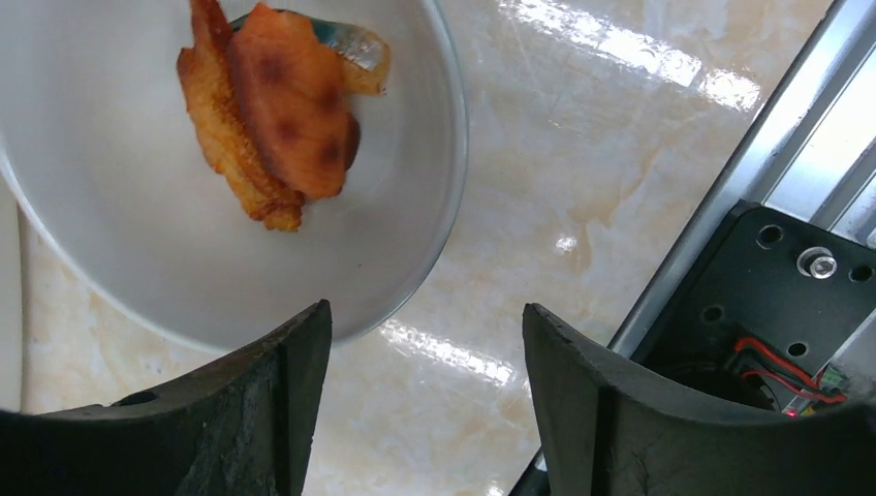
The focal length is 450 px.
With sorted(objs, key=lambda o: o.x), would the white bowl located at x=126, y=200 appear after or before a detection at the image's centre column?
Before.
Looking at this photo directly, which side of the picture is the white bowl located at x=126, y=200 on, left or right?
Left.
